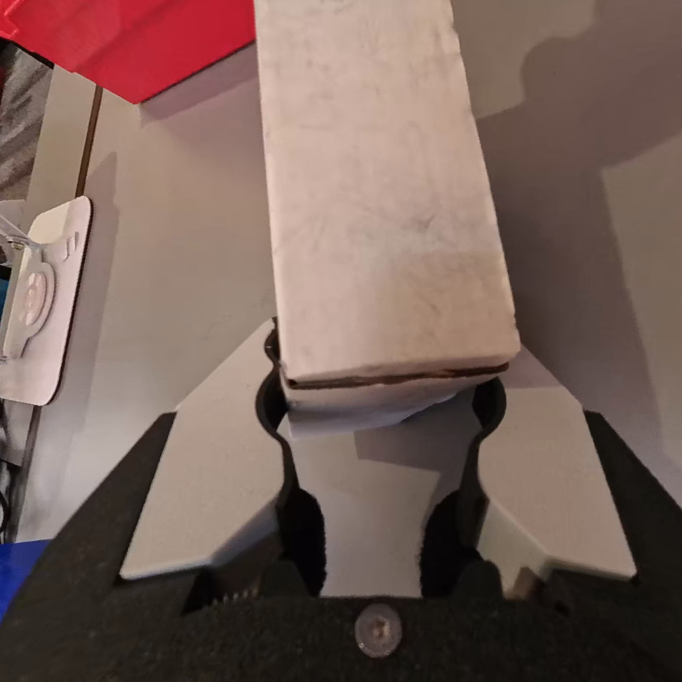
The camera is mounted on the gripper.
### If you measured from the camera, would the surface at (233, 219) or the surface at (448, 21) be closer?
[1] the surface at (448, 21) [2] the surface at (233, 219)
[1] the surface at (448, 21)

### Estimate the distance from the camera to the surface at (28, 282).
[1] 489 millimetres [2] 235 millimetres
[1] 489 millimetres

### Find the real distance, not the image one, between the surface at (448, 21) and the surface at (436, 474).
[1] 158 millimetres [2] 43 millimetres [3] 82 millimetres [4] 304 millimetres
[1] 158 millimetres

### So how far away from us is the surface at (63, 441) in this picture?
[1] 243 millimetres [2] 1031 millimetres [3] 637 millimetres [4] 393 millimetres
[4] 393 millimetres

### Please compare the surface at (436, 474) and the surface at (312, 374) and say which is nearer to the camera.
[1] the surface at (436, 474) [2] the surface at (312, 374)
[2] the surface at (312, 374)

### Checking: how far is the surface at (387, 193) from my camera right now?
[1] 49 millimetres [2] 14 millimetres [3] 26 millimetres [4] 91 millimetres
[4] 91 millimetres

